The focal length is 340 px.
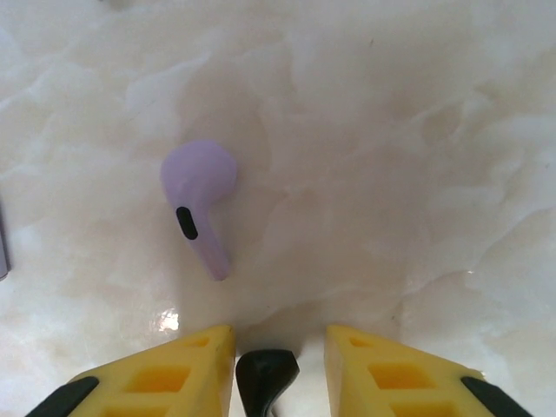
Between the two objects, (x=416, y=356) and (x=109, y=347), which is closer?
(x=416, y=356)

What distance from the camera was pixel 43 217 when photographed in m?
0.086

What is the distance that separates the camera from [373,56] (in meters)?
0.072

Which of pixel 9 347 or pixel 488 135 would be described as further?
pixel 9 347

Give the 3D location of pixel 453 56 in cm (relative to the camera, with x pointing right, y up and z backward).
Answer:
(3.7, 3.3, -7.1)

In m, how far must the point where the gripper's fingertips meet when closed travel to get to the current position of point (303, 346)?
0.006

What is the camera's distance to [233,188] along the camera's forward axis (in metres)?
0.079

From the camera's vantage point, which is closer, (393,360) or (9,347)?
(393,360)

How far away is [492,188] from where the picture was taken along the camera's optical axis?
79mm

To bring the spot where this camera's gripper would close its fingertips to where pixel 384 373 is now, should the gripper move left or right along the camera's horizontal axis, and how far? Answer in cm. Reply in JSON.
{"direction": "right", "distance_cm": 2.2}

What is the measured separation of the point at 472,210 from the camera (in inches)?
3.17

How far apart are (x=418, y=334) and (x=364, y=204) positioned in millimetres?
40

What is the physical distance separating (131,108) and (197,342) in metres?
0.056

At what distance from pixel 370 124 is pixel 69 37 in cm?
6.9

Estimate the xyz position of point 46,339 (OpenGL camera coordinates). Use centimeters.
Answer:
(-6.6, -3.6, -9.6)

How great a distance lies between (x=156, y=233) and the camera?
8.6 centimetres

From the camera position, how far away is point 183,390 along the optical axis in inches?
2.37

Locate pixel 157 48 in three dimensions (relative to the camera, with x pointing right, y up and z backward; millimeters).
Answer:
(-26, 36, -73)

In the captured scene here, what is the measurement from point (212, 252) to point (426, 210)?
0.168 ft

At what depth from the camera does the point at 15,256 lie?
0.089 meters

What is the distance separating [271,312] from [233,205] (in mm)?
31

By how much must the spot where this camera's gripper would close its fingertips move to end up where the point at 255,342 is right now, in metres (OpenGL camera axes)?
(-0.007, 0.000, 0.000)

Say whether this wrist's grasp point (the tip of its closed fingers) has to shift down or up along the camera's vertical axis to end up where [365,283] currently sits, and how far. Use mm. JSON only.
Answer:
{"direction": "up", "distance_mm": 17}

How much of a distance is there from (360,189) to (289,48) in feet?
0.115

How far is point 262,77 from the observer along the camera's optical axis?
7.4 centimetres
